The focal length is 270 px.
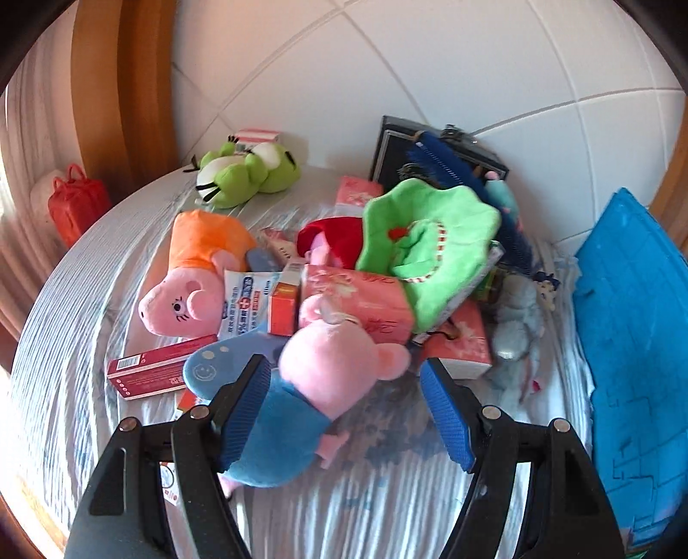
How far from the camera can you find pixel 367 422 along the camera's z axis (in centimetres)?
25.6

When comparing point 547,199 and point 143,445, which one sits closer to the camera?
point 143,445

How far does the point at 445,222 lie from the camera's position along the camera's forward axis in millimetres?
307

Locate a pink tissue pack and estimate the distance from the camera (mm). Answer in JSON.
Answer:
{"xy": [361, 297], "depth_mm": 274}

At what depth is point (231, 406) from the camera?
3.01 inches

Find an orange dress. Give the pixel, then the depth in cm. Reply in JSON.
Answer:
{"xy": [204, 239], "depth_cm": 28.4}

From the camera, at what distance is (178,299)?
0.237m

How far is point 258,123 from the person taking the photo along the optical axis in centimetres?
55.5

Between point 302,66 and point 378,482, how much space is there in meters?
0.749

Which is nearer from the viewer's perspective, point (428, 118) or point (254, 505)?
point (254, 505)

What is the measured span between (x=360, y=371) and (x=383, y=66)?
1.961ft

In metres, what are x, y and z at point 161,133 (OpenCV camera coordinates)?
(-0.483, -0.419, 0.486)

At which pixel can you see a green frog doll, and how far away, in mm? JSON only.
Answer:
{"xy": [245, 172], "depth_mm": 399}

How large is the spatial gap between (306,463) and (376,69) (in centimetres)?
67.3

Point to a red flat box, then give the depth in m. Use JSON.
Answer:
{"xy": [151, 370], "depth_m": 0.209}

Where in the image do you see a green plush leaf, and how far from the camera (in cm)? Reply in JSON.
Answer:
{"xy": [426, 245], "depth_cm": 30.8}

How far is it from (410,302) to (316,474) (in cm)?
20.9

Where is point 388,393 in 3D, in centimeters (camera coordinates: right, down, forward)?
(5.1, 11.6, 28.1)

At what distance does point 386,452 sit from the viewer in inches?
9.30

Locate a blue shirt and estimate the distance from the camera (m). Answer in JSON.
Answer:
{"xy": [285, 434], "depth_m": 0.157}

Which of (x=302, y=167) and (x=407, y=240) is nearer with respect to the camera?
(x=407, y=240)

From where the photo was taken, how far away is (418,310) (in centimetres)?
27.1

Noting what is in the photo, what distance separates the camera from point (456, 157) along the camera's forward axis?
36.7 centimetres
